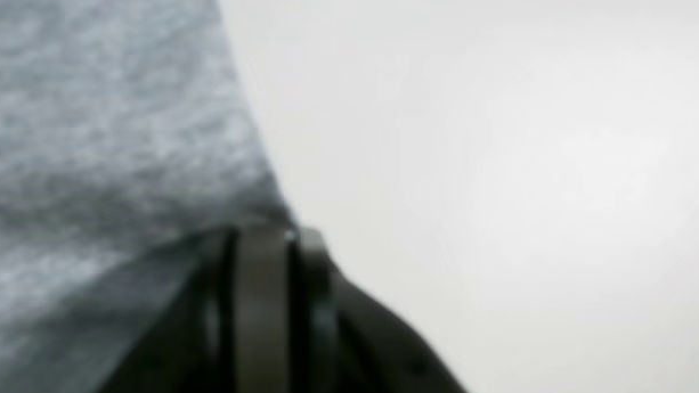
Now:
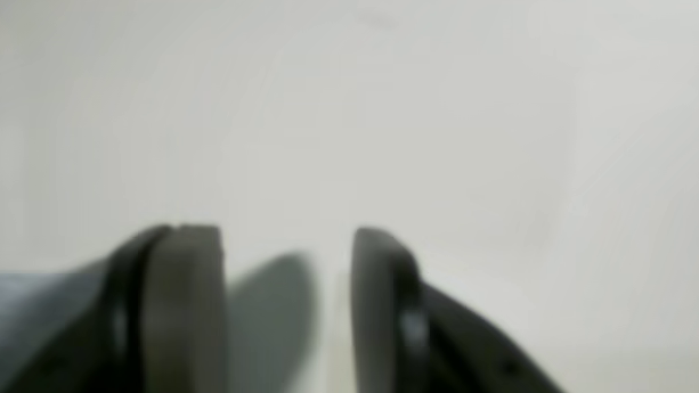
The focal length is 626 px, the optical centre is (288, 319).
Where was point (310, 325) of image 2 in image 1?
out of view
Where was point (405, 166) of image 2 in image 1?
out of view
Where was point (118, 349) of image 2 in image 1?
on the gripper
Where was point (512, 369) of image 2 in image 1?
on the gripper
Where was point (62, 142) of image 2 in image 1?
out of view
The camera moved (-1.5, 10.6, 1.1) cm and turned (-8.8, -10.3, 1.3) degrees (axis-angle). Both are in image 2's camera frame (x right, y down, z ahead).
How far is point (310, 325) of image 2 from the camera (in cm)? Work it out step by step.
In image 1: out of view, so can't triangulate
Depth by eye ~ 13.5 cm
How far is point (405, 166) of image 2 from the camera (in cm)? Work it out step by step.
In image 1: out of view, so can't triangulate
Depth by eye ~ 12.5 cm
